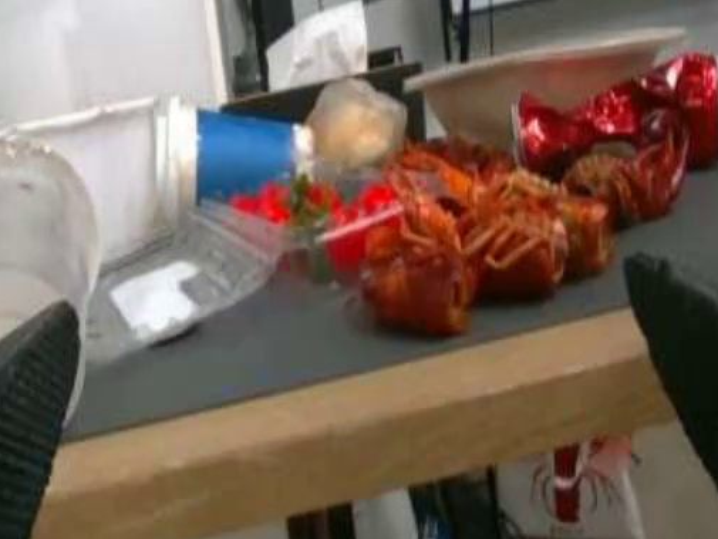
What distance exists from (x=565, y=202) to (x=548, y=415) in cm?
9.5

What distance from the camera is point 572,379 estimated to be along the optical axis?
9.71 inches

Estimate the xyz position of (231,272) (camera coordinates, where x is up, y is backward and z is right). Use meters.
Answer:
(-0.001, -0.377, -0.071)

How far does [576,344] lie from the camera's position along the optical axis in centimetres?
26.3

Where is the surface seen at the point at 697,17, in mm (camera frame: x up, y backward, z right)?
(831, -3172, 1476)

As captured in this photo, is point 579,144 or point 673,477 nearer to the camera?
point 579,144

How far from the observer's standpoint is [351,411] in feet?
0.804

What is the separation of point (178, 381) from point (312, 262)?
93 mm

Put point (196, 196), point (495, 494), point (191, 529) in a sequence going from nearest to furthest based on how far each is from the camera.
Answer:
point (191, 529), point (196, 196), point (495, 494)

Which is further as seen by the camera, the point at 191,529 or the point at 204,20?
the point at 204,20

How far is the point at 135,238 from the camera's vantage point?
531mm

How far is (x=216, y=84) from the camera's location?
2.688ft

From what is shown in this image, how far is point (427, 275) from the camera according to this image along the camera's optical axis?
0.946ft

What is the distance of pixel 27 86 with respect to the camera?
0.804 metres

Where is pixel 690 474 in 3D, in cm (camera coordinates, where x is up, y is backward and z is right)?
(-35.8, -170.4, 76.6)

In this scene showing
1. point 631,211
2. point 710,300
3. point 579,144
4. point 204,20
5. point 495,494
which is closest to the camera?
point 710,300

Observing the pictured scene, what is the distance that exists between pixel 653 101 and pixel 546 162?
7.2 cm

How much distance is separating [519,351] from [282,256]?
13.2 cm

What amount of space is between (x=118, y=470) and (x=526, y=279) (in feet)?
0.569

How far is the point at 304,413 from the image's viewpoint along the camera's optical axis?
0.821 ft

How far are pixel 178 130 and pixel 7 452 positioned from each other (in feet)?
1.495

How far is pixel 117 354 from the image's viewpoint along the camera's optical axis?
1.059 feet

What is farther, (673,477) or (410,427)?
(673,477)
